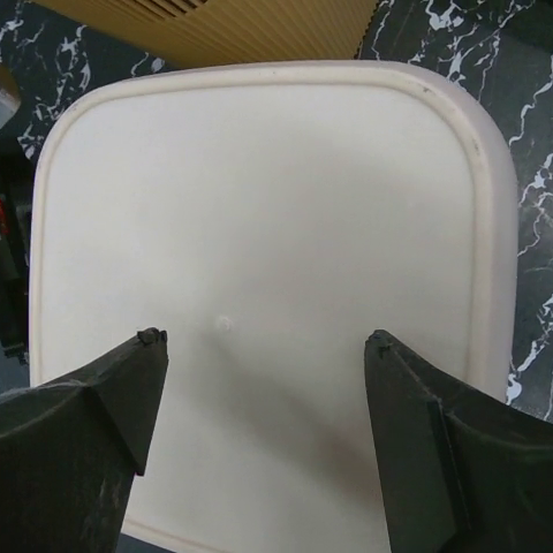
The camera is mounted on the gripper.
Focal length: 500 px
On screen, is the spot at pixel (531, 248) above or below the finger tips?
The spot at pixel (531, 248) appears above the finger tips in the photo.
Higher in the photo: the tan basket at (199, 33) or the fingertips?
In the photo, the tan basket at (199, 33) appears higher than the fingertips.
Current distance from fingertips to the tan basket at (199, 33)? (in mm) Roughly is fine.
Close to 189 mm.
